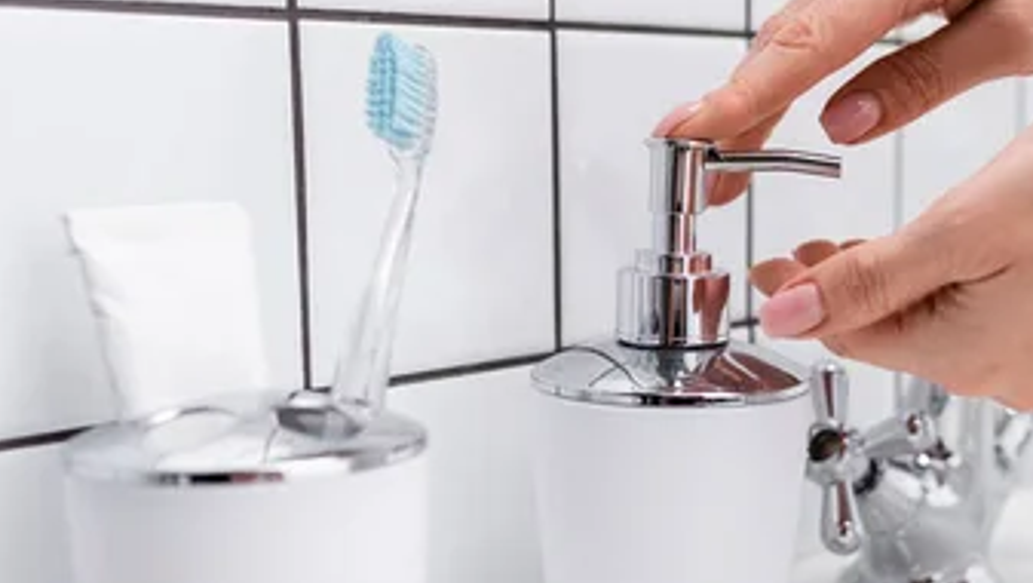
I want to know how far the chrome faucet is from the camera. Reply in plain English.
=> Along the camera's viewing axis, the chrome faucet is 96.1 cm out.
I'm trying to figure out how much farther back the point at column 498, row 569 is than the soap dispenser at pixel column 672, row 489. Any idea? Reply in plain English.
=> The point at column 498, row 569 is more remote from the camera than the soap dispenser at pixel column 672, row 489 by 12.3 cm.
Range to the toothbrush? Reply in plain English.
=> Measured from the camera, the toothbrush is 69.9 cm away.
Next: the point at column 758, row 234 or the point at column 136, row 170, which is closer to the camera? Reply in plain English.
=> Between the point at column 758, row 234 and the point at column 136, row 170, the lens is nearest to the point at column 136, row 170.
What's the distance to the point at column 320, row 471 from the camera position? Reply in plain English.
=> The point at column 320, row 471 is at a depth of 62.3 cm.
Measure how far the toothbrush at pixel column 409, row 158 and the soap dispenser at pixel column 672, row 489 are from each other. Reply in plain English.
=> The actual distance between the toothbrush at pixel column 409, row 158 and the soap dispenser at pixel column 672, row 489 is close to 11.8 cm.
